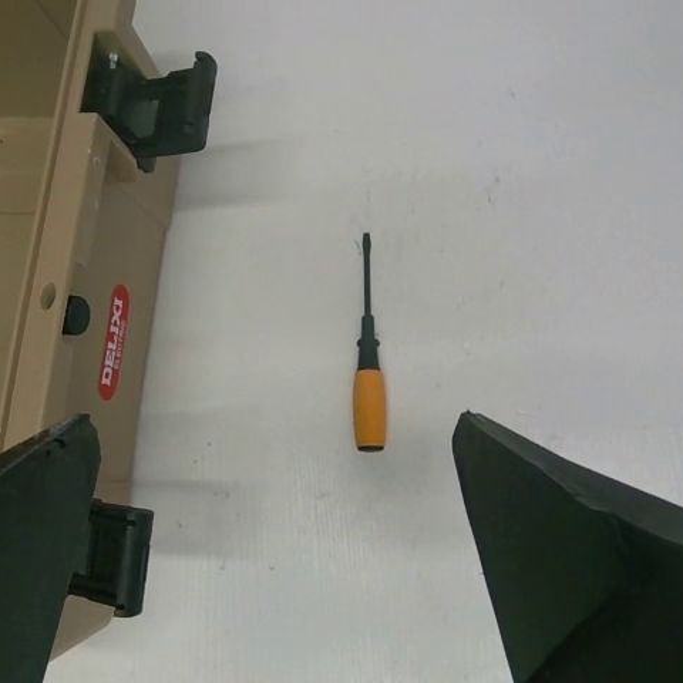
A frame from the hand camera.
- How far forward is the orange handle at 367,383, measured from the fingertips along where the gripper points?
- 6.6 in.
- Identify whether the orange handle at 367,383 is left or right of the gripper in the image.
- Right.
